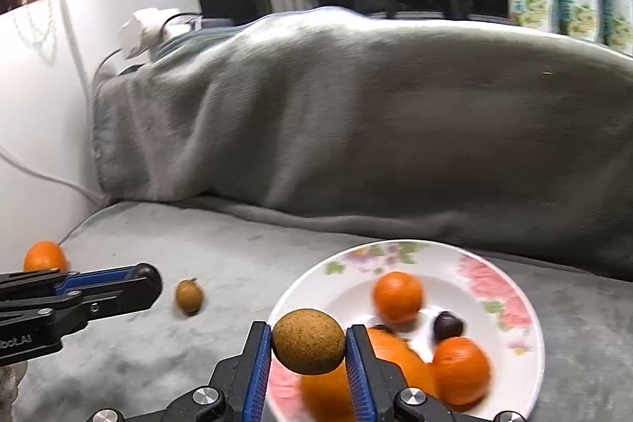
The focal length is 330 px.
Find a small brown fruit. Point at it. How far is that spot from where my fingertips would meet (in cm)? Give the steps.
Where the fingertips would meet: pixel (307, 340), depth ≈ 12.9 cm
Small brown fruit: pixel (306, 338), depth ≈ 11.1 cm
Forward = object depth − fingertip depth = 11.1 − 12.9 = -1.8 cm
Right of the fingertips ≈ 0.0 cm
Down from the fingertips ≈ -0.6 cm
Distance = √(forward² + right² + down²) = √((-1.8)² + 0.0² + (-0.6)²) = 1.9 cm
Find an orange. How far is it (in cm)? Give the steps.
Pixel: (396, 294)
Edges: (397, 271), (397, 323)
Size in pixels = 323 − 271 = 52 px
Real size ≈ 3.5 cm
Distance from the camera = focal length × real size / size in pixels = 330 × 3.5 / 52 = 22.2 cm
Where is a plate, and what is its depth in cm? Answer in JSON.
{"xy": [462, 284], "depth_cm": 22.4}
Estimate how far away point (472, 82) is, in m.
0.20
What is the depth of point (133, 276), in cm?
17.6
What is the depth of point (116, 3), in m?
0.39
